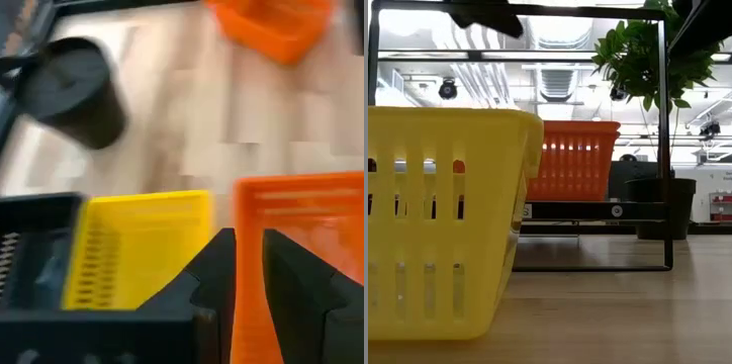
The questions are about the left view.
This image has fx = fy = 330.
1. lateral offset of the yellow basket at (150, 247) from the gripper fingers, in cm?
left by 7.6 centimetres
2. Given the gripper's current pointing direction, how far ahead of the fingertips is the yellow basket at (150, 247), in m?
roughly 0.175 metres
